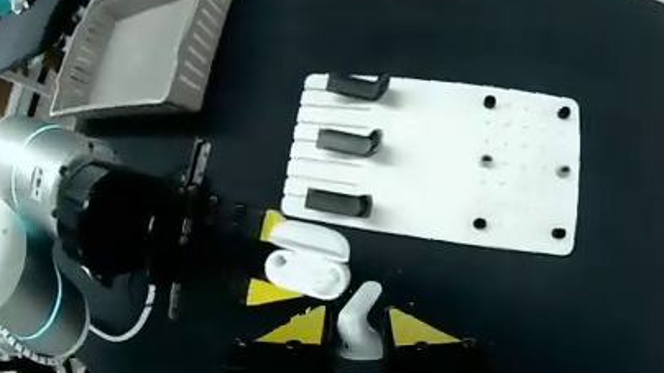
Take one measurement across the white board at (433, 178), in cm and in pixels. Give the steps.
True size ≈ 16.0 cm
Edges: (426, 239), (446, 82)
Size in the image = √((446 - 426)² + (239 - 82)²) = 158 px
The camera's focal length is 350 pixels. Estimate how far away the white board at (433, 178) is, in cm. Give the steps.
Distance from the camera = focal length · true size / size in the image = 350 · 16.0 / 158 = 35.4 cm
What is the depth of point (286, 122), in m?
0.384
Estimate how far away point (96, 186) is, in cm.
15.5
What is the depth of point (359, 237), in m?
0.344
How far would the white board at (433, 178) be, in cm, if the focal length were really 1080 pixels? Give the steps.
Distance from the camera = focal length · true size / size in the image = 1080 · 16.0 / 158 = 109.4 cm
